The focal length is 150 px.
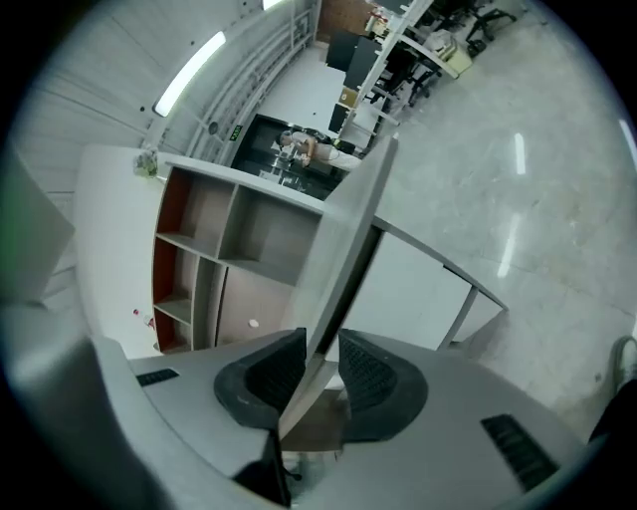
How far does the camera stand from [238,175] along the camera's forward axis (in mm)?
491

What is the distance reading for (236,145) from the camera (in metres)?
2.540

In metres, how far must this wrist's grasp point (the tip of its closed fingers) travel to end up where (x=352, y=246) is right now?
0.080

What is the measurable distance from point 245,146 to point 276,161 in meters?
0.818

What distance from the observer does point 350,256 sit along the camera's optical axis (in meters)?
0.142

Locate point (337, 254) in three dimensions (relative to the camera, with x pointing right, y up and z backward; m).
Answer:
(0.020, 0.002, -0.171)

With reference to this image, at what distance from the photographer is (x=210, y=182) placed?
478 millimetres

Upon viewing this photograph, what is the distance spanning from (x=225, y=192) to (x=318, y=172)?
9.606 feet

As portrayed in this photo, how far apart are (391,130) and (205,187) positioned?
2.839m

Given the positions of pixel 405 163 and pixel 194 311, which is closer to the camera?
pixel 194 311

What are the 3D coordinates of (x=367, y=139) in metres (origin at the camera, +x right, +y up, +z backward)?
(1.036, 2.561, -2.743)

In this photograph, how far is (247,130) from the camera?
257.6 centimetres

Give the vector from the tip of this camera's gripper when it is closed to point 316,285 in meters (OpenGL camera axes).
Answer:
(0.000, 0.009, -0.114)

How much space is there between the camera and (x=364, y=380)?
81 mm

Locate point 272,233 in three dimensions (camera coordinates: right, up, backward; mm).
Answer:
(-185, 86, -554)

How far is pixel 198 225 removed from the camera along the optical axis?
0.504 m

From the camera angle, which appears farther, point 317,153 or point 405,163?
point 317,153

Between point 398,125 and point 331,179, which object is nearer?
point 398,125

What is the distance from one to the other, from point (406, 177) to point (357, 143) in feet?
7.375

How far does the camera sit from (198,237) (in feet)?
1.675

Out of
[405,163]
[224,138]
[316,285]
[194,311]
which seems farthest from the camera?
[224,138]

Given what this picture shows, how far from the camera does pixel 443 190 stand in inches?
31.41

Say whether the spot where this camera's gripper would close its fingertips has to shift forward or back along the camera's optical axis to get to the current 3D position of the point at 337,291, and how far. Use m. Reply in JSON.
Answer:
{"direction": "forward", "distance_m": 0.040}

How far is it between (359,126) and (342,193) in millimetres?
3661

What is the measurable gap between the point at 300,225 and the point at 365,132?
11.580ft

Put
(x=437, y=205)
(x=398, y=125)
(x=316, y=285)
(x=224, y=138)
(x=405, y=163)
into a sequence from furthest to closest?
(x=224, y=138)
(x=398, y=125)
(x=405, y=163)
(x=437, y=205)
(x=316, y=285)

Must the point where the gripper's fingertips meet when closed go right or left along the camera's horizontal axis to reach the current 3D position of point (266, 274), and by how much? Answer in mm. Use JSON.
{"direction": "left", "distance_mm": 178}
